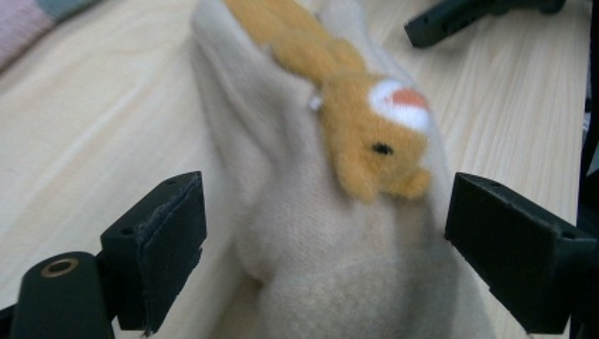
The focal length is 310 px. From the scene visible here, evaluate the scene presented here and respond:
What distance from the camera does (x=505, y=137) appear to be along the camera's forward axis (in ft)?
0.575

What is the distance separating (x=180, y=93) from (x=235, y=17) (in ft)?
0.148

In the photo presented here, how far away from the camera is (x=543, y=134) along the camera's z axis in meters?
0.181

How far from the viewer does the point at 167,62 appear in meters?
0.157

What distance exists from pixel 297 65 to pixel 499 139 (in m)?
0.135

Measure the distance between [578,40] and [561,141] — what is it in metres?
0.102

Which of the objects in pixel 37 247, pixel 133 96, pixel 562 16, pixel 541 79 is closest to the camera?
pixel 37 247

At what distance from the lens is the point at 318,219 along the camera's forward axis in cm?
8.4

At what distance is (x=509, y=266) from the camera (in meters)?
0.073

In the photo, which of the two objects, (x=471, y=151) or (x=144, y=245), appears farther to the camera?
(x=471, y=151)

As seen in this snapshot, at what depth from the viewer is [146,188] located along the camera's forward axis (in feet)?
0.425

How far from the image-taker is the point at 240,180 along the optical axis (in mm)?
111

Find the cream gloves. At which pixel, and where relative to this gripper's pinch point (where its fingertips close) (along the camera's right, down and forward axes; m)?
[332,233], offset (-0.001, 0.010, -0.030)

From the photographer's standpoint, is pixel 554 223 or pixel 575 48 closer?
pixel 554 223

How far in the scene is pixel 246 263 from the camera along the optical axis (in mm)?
117

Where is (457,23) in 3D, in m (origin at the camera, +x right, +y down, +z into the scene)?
(0.088, -0.082, 0.171)

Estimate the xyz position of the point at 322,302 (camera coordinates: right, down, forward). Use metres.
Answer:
(0.006, 0.035, 0.080)
